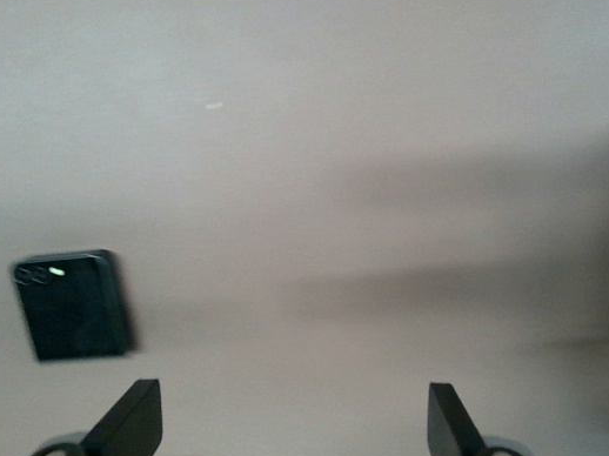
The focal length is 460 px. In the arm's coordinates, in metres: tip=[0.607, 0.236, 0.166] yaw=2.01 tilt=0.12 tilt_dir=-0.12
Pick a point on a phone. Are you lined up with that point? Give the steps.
Phone: at (71, 296)
Spot straight below the gripper: (325, 262)
Error right in the picture ≈ -0.185 m
Error up in the picture ≈ -0.024 m
Picture right, in the arm's axes = (cos(yaw), sin(yaw)) = (cos(2.01), sin(2.01)) = (-0.425, 0.905)
Picture up, in the arm's axes = (-sin(yaw), cos(yaw)) = (-0.905, -0.425)
Move = error right · picture right + error up · picture up = -0.185 · (-0.425, 0.905) + (-0.024) · (-0.905, -0.425) = (0.100, -0.157) m
New position = tip + move = (0.607, 0.236) + (0.100, -0.157) = (0.707, 0.079) m
Length of the move = √(0.100² + (-0.157)²) = 0.186 m
Lined up (within 0.02 m)? 0.186 ≥ 0.02, so no
